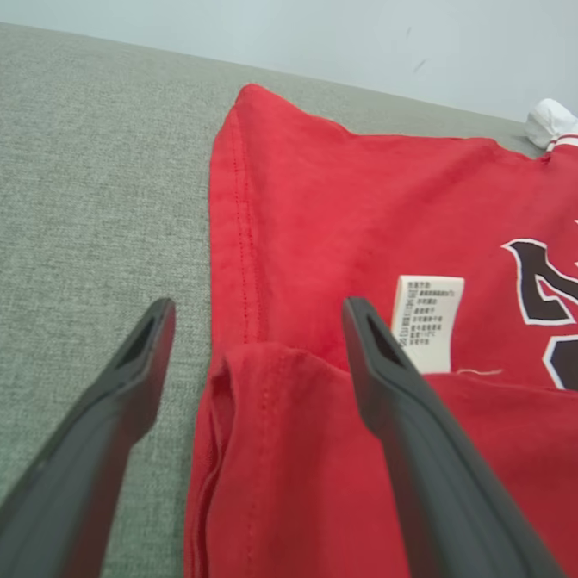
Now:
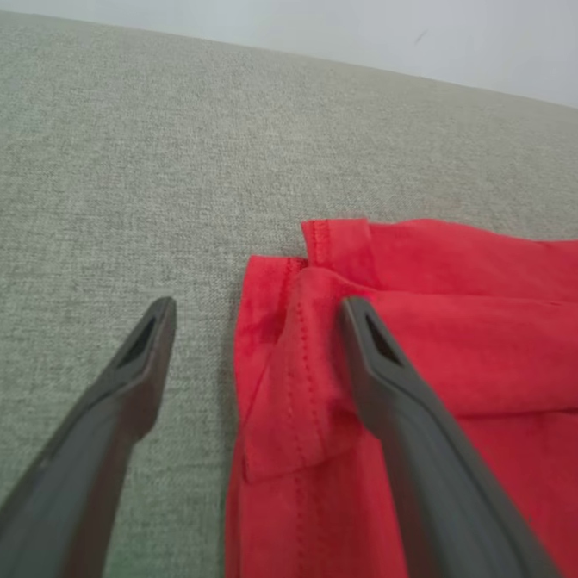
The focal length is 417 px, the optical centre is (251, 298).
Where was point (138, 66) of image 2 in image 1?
[158, 78]
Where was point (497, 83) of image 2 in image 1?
[493, 110]
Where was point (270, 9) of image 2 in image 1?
[281, 37]
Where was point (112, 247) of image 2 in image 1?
[127, 210]
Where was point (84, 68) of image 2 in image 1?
[112, 77]
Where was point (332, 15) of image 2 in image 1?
[338, 43]
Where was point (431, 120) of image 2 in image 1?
[412, 132]
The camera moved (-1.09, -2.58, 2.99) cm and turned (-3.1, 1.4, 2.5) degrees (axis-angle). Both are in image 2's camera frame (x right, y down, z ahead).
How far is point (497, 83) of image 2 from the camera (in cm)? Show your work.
Match in image 1: (493, 110)
Lens distortion: too large to triangulate
Depth ≈ 51.7 cm
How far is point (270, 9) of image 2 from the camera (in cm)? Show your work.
Match in image 1: (281, 37)
Lens distortion: too large to triangulate
Depth ≈ 43.8 cm
